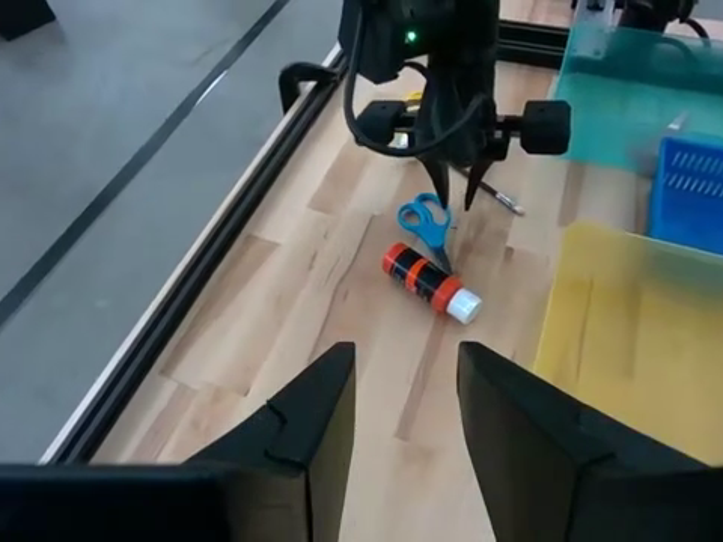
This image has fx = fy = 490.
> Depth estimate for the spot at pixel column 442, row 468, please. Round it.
Approximately 38 cm
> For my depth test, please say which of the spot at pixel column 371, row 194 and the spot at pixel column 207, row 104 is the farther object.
The spot at pixel column 207, row 104
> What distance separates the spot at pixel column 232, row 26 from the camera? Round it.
Approximately 252 cm
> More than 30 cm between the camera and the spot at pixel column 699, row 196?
Yes
